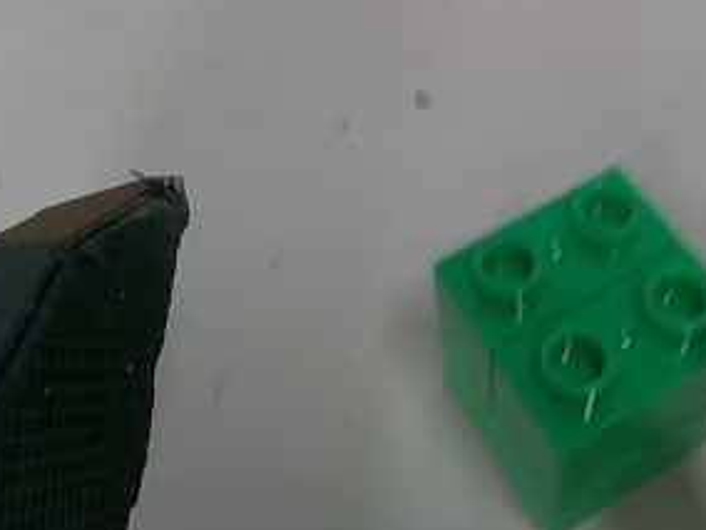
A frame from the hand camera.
lens-to-spot at pixel 488,247 distance: 5.1 inches
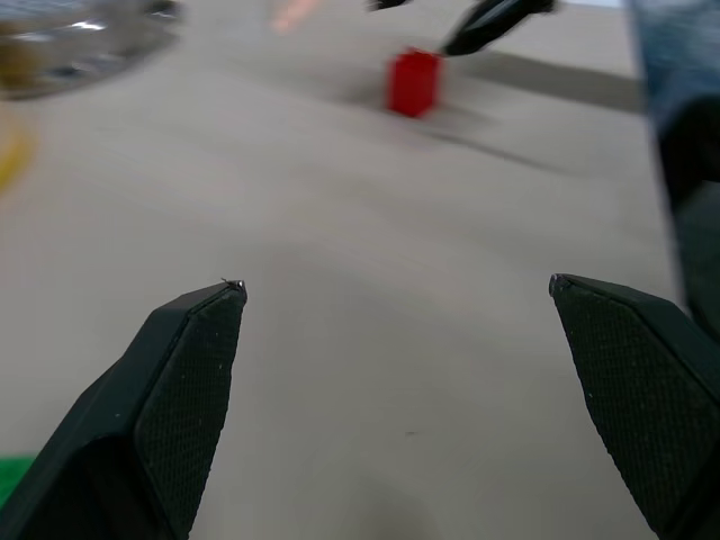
lens-to-red cube at 413,80 distance: 12.1 inches
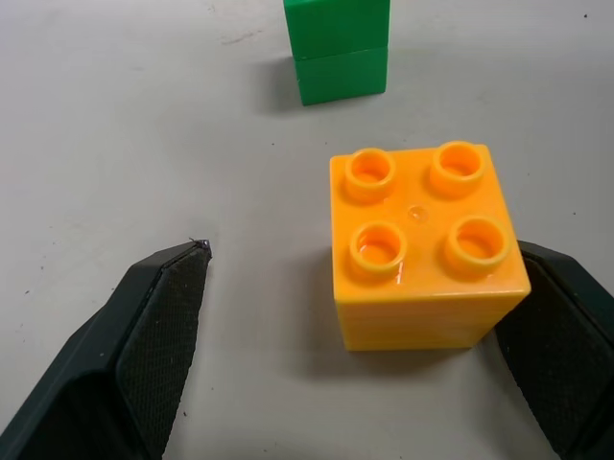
lens-to-yellow-orange cube at 423,244 distance: 2.8 inches
